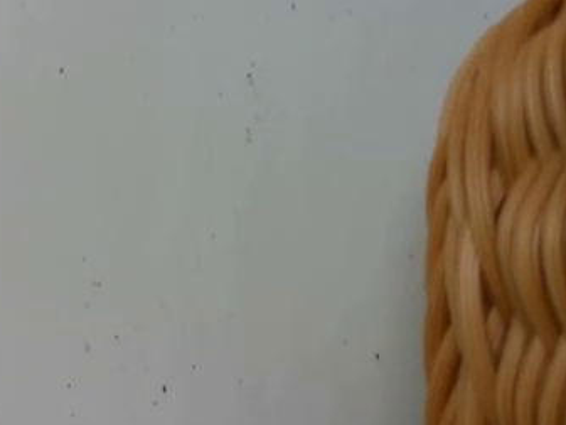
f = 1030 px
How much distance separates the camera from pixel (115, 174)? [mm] 186 millimeters
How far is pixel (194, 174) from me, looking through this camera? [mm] 195 millimeters
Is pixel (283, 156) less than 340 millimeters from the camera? yes
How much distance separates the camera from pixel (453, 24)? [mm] 230 millimeters
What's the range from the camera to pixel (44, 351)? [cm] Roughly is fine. 18 centimeters
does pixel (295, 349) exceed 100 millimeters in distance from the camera yes
